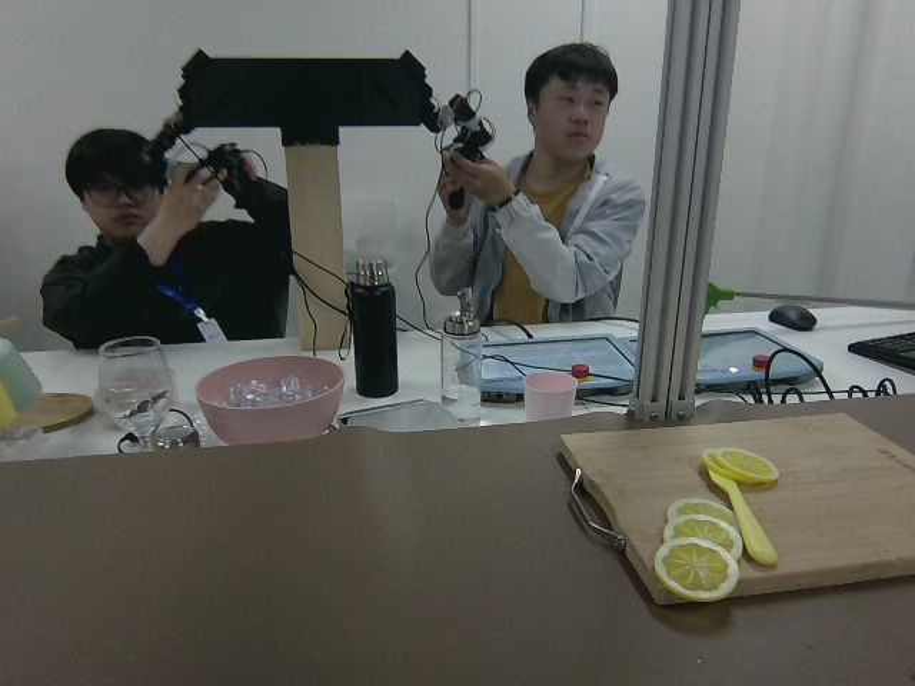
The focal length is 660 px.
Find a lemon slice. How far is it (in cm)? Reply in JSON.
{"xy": [694, 568], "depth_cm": 44.7}
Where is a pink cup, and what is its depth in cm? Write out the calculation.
Position in the image: (548, 389)
Opposite edges: (525, 395), (575, 395)
Apparent size = 575 − 525 = 50 px
True size ≈ 6.2 cm
Depth = focal length × true size ÷ apparent size = 660 × 6.2 ÷ 50 = 81.8 cm
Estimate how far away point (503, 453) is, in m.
0.604
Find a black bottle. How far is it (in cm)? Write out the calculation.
Position in the image: (373, 300)
Opposite edges: (371, 260), (375, 396)
Apparent size = √((375 − 371)² + (396 − 260)²) = 136 px
True size ≈ 19.7 cm
Depth = focal length × true size ÷ apparent size = 660 × 19.7 ÷ 136 = 95.6 cm
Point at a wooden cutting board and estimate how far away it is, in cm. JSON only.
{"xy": [837, 515], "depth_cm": 50.8}
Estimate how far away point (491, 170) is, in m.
1.163
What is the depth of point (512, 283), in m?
1.361
